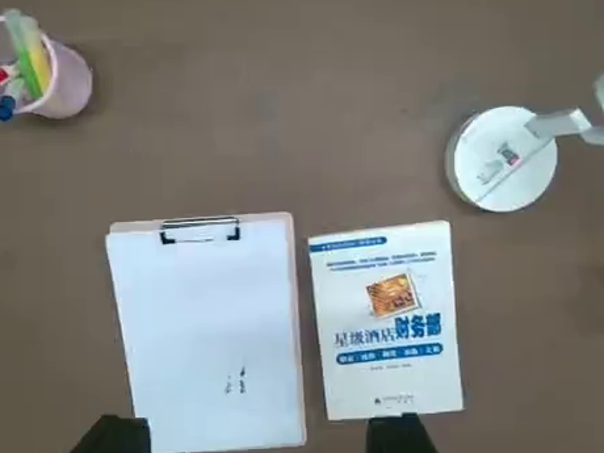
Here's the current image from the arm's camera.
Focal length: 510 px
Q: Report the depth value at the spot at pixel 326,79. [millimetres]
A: Maybe 599 millimetres.
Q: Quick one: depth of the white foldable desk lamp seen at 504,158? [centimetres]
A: It's about 58.1 centimetres away.
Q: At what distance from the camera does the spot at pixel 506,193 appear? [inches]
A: Around 22.9 inches.
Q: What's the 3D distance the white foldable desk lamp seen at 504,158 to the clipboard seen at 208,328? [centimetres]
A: That's roughly 40.4 centimetres.
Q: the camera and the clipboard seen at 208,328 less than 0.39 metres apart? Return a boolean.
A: false
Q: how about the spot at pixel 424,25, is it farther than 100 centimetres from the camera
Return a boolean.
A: false
